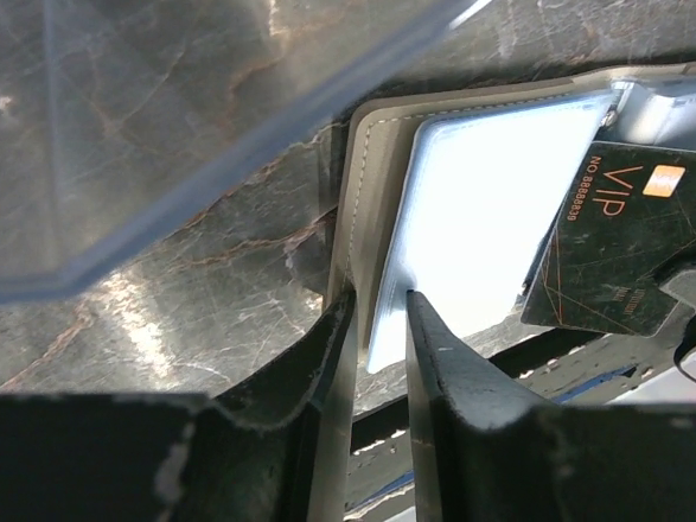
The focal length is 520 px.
[request] For alignment with the black card, what lateral step should the arm take? Round it.
[reply] 9 centimetres right
[request] How much further along its pointing direction must the tool tip go to reach the level of the black card? Round it.
[reply] 3 centimetres
